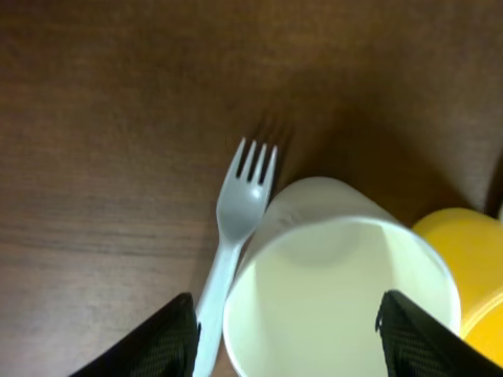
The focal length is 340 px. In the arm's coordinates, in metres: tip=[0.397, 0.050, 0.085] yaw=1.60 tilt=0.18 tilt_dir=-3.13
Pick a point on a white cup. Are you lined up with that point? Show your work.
White cup: pixel (331, 252)
Where the gripper would land: (290, 203)
Offset right in the image: about 0.022 m
Offset up in the image: about -0.027 m
Image right, in the arm's axes = (cos(yaw), sin(yaw)) = (cos(1.60), sin(1.60)) = (-0.029, 1.000)
Image up, in the arm's axes = (-sin(yaw), cos(yaw)) = (-1.000, -0.029)
Move = offset right * image right + offset up * image up = 0.022 * (-0.029, 1.000) + (-0.027) * (-1.000, -0.029) = (0.026, 0.023) m
New position = tip + move = (0.397, 0.050) + (0.026, 0.023) = (0.423, 0.073) m
Distance to move = sqrt(0.026^2 + 0.023^2) = 0.035 m
Lined up (within 0.02 m)? 0.035 >= 0.02, so no
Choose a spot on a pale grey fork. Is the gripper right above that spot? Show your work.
Pale grey fork: pixel (245, 194)
Where the gripper would land: (290, 203)
Offset right in the image: about -0.024 m
Offset up in the image: about 0.007 m
Image right, in the arm's axes = (cos(yaw), sin(yaw)) = (cos(1.60), sin(1.60)) = (-0.029, 1.000)
Image up, in the arm's axes = (-sin(yaw), cos(yaw)) = (-1.000, -0.029)
Move = offset right * image right + offset up * image up = -0.024 * (-0.029, 1.000) + 0.007 * (-1.000, -0.029) = (-0.006, -0.024) m
New position = tip + move = (0.397, 0.050) + (-0.006, -0.024) = (0.391, 0.026) m
Distance to move = sqrt((-0.006)^2 + (-0.024)^2) = 0.025 m
Lined up (within 0.02 m)? 0.025 >= 0.02, so no
